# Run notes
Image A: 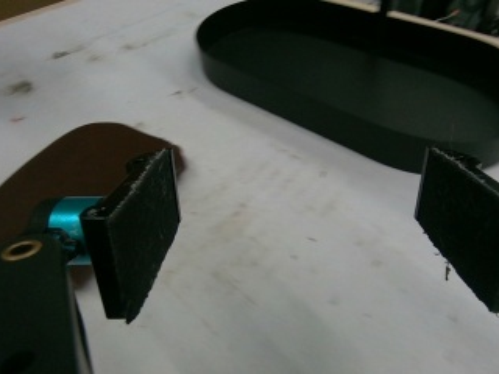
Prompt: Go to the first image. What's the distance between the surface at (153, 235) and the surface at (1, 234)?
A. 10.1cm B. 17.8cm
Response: B

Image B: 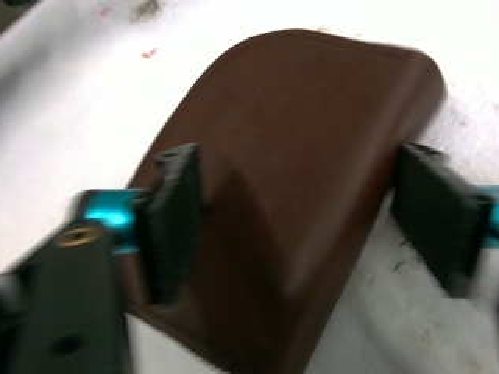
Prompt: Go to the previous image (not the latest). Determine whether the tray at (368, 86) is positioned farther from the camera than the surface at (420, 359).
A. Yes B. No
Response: A

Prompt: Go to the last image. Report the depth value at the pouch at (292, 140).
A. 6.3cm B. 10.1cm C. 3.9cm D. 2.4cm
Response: B

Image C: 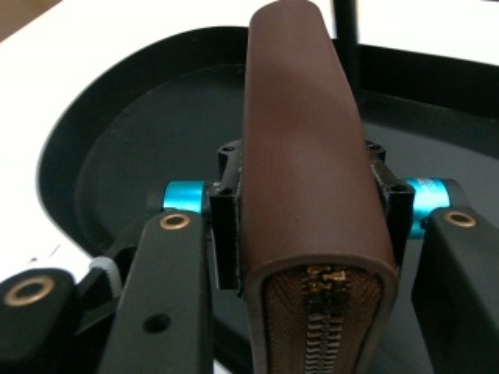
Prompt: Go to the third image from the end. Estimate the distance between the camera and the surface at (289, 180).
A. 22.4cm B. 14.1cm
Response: A

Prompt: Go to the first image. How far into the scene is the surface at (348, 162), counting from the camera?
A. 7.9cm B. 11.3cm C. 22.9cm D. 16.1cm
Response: C

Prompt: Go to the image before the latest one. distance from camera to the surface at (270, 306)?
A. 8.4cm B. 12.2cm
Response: A

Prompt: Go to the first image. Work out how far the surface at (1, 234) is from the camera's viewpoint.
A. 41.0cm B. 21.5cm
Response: B

